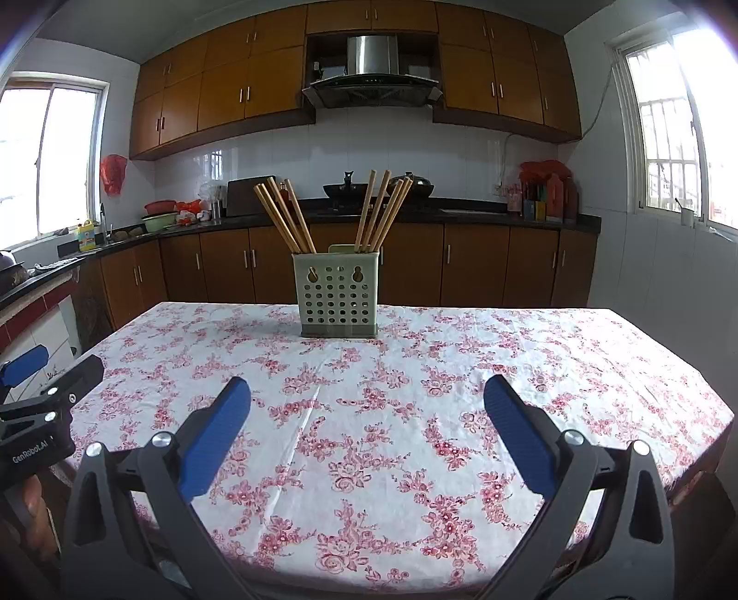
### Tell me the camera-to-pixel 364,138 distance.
1.8m

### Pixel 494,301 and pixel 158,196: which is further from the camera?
pixel 158,196

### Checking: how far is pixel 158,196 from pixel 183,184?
0.3m

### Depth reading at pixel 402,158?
1.9m

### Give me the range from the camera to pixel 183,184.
2.0m

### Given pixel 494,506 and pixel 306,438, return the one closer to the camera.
pixel 494,506

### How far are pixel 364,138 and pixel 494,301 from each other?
1.5m

